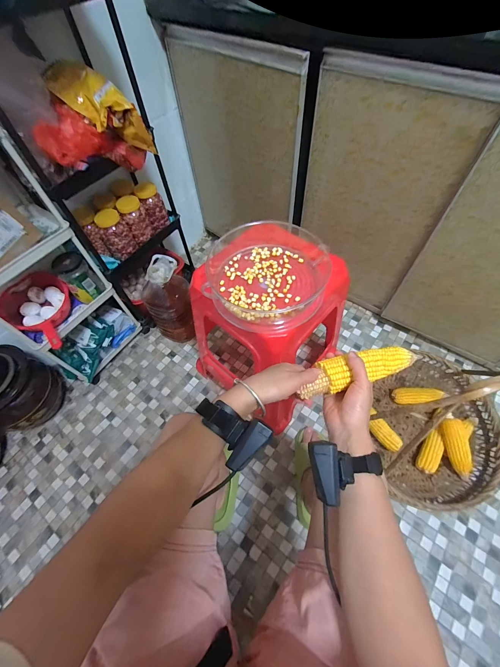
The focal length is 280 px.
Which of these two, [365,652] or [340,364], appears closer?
[365,652]

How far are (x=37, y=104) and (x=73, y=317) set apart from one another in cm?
52.5

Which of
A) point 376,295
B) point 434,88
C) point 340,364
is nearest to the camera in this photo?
point 340,364

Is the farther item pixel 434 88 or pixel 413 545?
pixel 413 545

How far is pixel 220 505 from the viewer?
72.9cm

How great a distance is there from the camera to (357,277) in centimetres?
108.1

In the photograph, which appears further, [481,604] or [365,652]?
[481,604]

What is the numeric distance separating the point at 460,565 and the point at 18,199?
149.6cm

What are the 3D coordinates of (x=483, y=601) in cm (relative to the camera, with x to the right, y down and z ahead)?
(57.1, 65.8, 67.9)

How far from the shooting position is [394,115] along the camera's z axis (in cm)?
62.0

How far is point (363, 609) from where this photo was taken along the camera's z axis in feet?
0.939

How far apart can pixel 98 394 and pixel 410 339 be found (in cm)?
118.4

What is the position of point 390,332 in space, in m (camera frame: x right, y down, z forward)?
(0.544, -0.002, 1.075)

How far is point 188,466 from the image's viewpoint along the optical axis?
1.058 ft

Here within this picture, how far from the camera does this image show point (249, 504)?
81.0cm

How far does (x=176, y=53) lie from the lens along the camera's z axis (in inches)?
32.40

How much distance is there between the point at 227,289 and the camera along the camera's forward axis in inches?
24.05

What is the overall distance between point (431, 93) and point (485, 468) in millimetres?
917

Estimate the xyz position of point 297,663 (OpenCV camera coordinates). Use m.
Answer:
(0.057, 0.397, 0.333)

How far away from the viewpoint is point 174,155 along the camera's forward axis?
1.073 m

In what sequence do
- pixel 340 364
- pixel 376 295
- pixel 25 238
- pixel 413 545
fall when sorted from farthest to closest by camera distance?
1. pixel 376 295
2. pixel 413 545
3. pixel 25 238
4. pixel 340 364

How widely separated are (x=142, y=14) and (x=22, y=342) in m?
1.019

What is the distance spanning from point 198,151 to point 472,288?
106.2 centimetres
